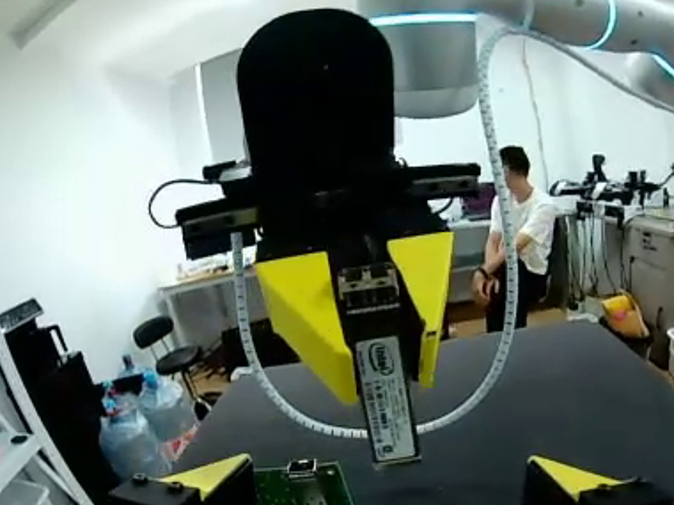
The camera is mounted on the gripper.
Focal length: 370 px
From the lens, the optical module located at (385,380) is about 0.4 feet away.
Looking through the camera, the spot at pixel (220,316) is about 10.6 feet away.
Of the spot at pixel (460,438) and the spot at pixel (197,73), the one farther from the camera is the spot at pixel (197,73).
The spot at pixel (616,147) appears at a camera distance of 7.7 feet.
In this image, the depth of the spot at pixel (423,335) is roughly 0.4 feet.
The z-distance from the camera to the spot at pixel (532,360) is 1.6 feet.
